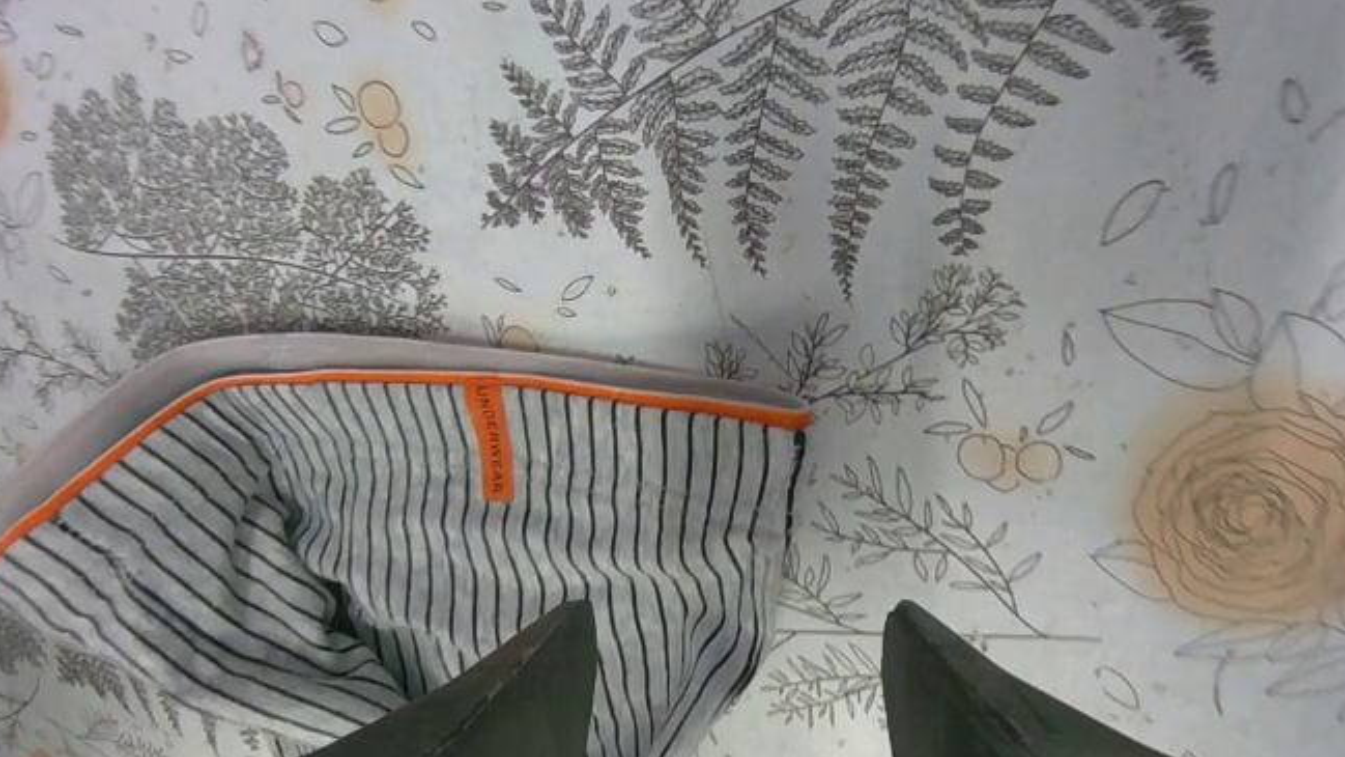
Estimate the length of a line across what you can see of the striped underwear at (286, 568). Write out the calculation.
Real size: about 18.0 cm
Opposite edges: (13, 479), (723, 711)
Size in the image = sqrt((723 - 13)^2 + (711 - 479)^2) = 747 px
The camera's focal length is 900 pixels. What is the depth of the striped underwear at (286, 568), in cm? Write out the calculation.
Distance = focal length * real size / size in the image = 900 * 18.0 / 747 = 21.7 cm
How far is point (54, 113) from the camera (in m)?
0.233
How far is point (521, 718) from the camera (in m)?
0.102
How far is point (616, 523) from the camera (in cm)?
19.7
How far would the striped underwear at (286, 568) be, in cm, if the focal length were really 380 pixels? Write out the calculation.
Distance = focal length * real size / size in the image = 380 * 18.0 / 747 = 9.2 cm
